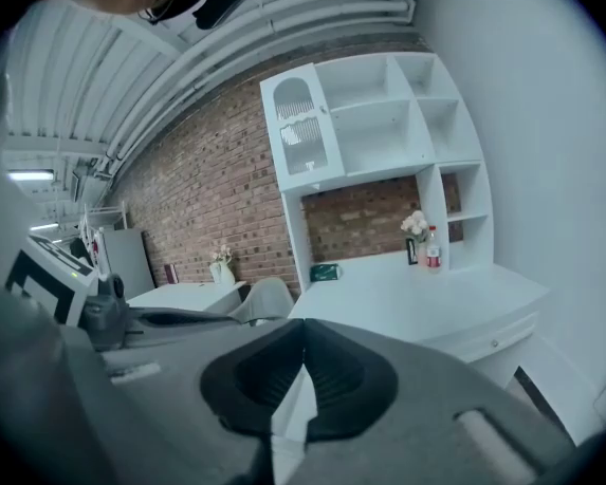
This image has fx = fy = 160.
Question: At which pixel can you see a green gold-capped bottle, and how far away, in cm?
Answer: Green gold-capped bottle not found.

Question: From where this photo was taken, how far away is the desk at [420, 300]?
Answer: Approx. 50.8 cm.

